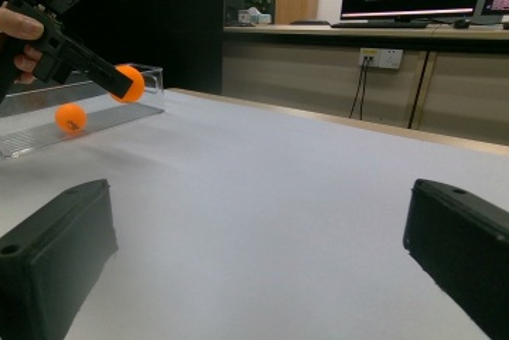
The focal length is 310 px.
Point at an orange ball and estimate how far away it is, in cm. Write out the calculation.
Pixel: (71, 116)
Edges: (71, 104), (71, 132)
Apparent span = 132 − 104 = 28 px
Actual span ≈ 3.8 cm
Depth = focal length × actual span / apparent span = 310 × 3.8 / 28 = 42.1 cm
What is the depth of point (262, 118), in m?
0.486
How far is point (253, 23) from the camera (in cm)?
202.9
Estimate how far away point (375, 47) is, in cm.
135.6
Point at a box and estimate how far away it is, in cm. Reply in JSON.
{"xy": [19, 129], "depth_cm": 36.7}
